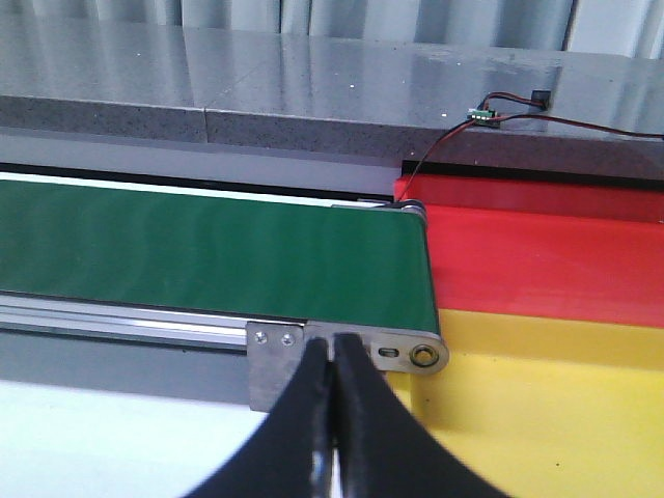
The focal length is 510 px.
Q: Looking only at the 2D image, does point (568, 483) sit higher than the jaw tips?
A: No.
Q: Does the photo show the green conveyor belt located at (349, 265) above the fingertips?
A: Yes.
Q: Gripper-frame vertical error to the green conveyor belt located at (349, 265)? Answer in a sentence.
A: You'd move 68 mm down.
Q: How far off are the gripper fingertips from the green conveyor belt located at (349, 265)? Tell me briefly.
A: Something like 229 mm.
